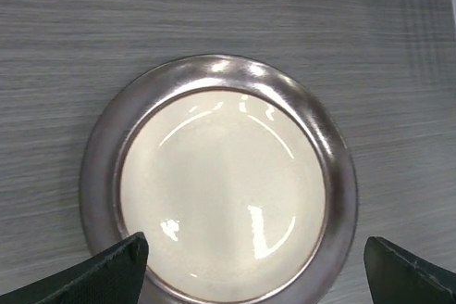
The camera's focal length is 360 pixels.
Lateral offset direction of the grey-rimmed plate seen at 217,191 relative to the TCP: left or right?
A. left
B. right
A

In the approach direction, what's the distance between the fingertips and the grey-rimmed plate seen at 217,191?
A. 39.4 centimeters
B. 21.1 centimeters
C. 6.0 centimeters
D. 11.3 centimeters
D

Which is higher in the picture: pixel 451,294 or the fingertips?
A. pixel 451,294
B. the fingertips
B

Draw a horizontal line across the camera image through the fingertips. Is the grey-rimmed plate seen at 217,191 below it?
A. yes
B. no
B

